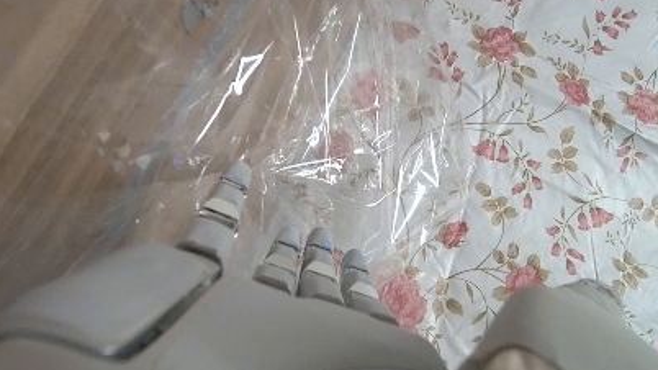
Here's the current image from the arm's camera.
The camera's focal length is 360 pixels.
Where along the depth axis is the spot at [609, 77], counting from the camera?
1. 154.7 centimeters
2. 264.5 centimeters
3. 90.5 centimeters
4. 53.0 centimeters
4
Relative to the camera, is the spot at [490, 99] nearer than the spot at [141, 103]?
1. No
2. Yes
1
What's the depth of the spot at [200, 36] in this frame?
1. 20.6 centimeters
2. 29.6 centimeters
3. 14.4 centimeters
4. 42.4 centimeters
1
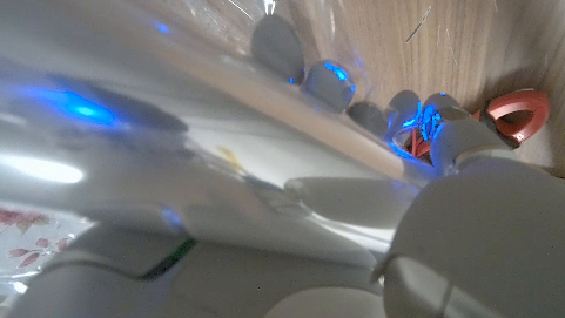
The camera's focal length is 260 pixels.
Where along the depth axis is the spot at [527, 93], counting from the camera?
1. 19.4 centimeters
2. 11.6 centimeters
1
Relative to the camera, is the spot at [328, 8] nearer than the spot at [485, 56]?
1. Yes
2. No
2
What's the depth of the spot at [372, 7] in this frame?
1. 11.9 centimeters
2. 25.2 centimeters
2
